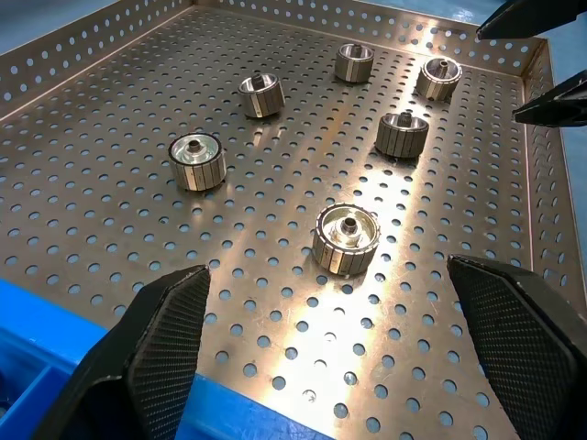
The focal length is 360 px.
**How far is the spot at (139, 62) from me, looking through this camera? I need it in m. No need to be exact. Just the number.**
0.37

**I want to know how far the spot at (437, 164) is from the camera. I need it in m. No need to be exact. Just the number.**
0.29

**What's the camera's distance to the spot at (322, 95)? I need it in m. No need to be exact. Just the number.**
0.35

